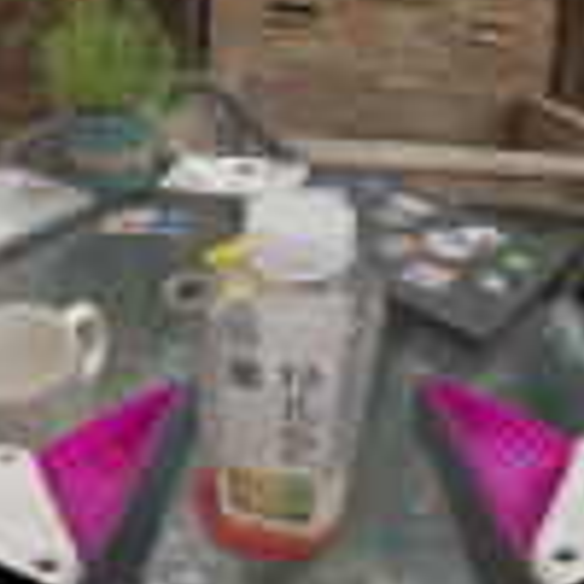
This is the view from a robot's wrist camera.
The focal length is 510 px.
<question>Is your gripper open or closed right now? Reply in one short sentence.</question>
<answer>My gripper is open.</answer>
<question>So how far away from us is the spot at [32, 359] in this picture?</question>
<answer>about 30 cm</answer>
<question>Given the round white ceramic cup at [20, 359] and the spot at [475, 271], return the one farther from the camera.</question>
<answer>the spot at [475, 271]</answer>
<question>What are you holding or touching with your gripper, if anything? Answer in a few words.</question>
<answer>Nothing at the moment.</answer>
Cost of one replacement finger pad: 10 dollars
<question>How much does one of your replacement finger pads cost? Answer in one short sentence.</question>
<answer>One replacement finger pad costs 10 dollars.</answer>
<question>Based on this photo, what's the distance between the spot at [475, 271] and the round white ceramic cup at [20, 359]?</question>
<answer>about 42 cm</answer>
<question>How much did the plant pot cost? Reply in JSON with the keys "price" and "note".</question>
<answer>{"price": null, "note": "I can't tell the price of the plant pot from a photo."}</answer>
